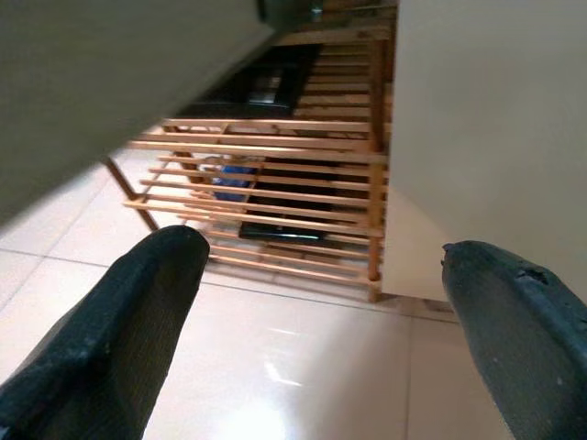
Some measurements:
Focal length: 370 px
<question>I'd like to know which is nearer the camera: the spot at (x=189, y=252) or the spot at (x=384, y=164).
A. the spot at (x=189, y=252)
B. the spot at (x=384, y=164)</question>
<answer>A</answer>
<question>How far into the scene is the spot at (x=506, y=347), counting from the camera?
A. 3.0 in
B. 4.8 in</question>
<answer>A</answer>
<question>Taking depth into account, what's the distance between the spot at (x=363, y=332) and the spot at (x=171, y=163)?
A. 39.1 in
B. 78.9 in
C. 55.5 in
D. 27.5 in</question>
<answer>D</answer>
